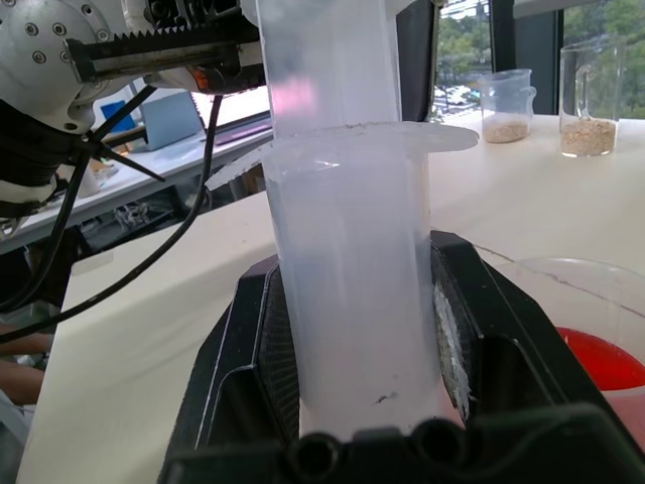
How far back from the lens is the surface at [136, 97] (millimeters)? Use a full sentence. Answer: The surface at [136, 97] appears at a camera distance of 237 millimeters.
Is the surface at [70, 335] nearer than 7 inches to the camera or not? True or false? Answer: false
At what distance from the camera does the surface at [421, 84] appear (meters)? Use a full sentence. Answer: Measured from the camera, the surface at [421, 84] is 0.789 meters away.
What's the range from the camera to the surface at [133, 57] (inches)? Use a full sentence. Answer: Looking through the camera, the surface at [133, 57] is about 5.5 inches away.
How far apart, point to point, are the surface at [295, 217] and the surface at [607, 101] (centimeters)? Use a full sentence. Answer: From the surface at [295, 217] to the surface at [607, 101] it is 53.3 centimeters.
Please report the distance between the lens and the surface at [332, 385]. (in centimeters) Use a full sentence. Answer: The surface at [332, 385] appears at a camera distance of 8.1 centimeters.
